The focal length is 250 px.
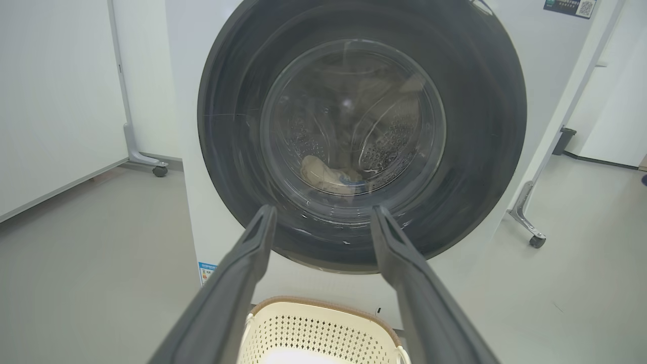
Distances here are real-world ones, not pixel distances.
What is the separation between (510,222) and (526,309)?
1.905ft

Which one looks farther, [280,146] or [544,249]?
[544,249]

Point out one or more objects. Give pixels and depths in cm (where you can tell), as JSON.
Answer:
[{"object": "washing machine door", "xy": [361, 65], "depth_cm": 37.1}, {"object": "drum", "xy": [395, 141], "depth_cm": 43.2}, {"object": "glass", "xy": [304, 100]}]

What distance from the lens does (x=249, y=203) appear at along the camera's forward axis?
1.403 ft

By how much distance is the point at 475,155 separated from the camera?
361 mm

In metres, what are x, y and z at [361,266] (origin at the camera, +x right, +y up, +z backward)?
(0.069, -0.162, -0.451)

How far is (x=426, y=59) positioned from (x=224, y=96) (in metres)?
0.292

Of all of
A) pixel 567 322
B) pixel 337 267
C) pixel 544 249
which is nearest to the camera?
pixel 337 267

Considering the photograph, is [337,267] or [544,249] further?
[544,249]

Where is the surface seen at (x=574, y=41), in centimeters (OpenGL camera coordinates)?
(33.2, 18.0, -30.8)

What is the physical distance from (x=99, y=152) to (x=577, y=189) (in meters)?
2.805

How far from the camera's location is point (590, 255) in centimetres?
100.5

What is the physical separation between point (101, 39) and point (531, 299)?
163.0cm

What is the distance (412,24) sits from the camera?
1.010 ft

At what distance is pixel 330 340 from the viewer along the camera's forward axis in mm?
521

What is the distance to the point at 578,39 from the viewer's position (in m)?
0.306

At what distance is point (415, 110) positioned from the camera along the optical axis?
1.287 ft

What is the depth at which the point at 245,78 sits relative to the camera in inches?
14.31
